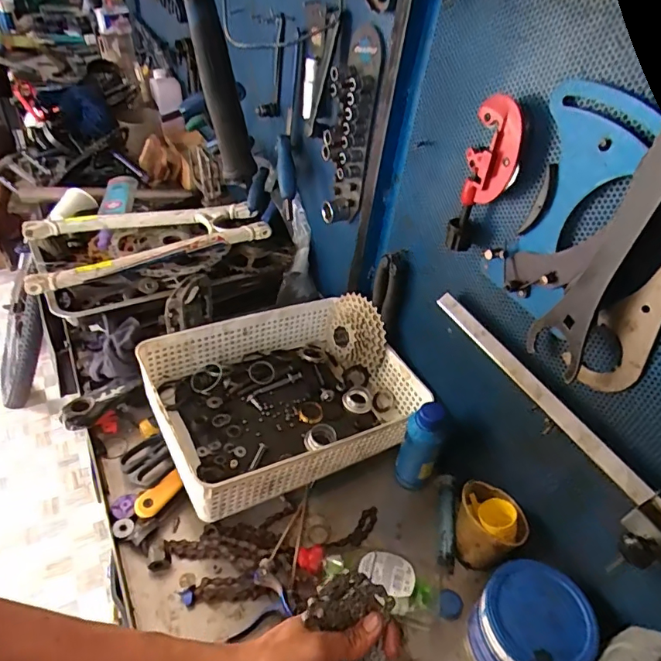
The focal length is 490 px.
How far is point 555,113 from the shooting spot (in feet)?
1.321

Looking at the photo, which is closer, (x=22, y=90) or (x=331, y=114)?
(x=331, y=114)

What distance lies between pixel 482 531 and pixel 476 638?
10.6 centimetres

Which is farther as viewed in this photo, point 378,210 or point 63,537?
point 63,537

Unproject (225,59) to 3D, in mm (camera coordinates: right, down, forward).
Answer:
(-100, -259, 467)

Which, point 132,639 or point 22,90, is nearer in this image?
point 132,639

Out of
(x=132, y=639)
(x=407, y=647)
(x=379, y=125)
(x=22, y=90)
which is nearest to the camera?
(x=132, y=639)

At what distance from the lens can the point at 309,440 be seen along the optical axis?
649 millimetres

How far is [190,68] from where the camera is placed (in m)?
1.145

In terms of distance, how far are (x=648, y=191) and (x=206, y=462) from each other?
0.528 meters

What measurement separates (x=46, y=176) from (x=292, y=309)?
78.0 cm

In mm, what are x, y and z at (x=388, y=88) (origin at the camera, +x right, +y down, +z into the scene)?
(67, -282, 569)

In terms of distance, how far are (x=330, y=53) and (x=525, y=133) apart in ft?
1.107

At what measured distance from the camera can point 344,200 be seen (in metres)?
0.731

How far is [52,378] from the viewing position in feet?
5.692

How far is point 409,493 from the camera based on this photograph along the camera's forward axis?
2.185ft

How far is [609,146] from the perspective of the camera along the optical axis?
370 mm

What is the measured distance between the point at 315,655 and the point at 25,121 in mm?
1428

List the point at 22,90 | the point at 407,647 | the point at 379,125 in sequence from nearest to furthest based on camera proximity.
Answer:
the point at 407,647, the point at 379,125, the point at 22,90

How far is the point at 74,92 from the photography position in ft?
3.676

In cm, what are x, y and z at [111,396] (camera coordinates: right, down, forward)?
(-30.2, 9.1, 67.5)

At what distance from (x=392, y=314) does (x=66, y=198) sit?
79.7cm

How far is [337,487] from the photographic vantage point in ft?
2.157
